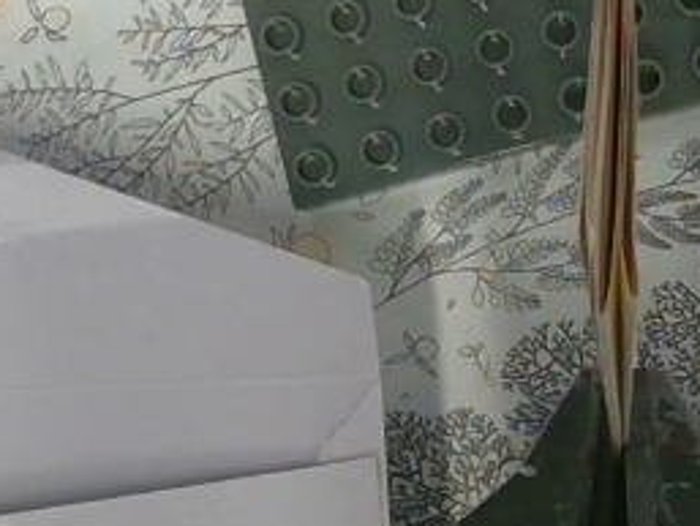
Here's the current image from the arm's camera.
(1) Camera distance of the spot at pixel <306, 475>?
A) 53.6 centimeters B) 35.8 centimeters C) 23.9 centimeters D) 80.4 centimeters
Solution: C)
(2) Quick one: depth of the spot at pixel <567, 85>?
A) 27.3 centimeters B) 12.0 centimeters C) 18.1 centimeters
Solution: A)
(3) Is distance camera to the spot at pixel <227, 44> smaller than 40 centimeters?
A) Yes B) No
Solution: A)
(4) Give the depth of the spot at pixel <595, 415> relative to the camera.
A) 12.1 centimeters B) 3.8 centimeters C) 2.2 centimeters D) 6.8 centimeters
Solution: A)
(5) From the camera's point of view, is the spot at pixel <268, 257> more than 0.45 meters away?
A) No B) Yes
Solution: A)
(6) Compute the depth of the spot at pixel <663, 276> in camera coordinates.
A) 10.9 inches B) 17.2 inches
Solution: A)
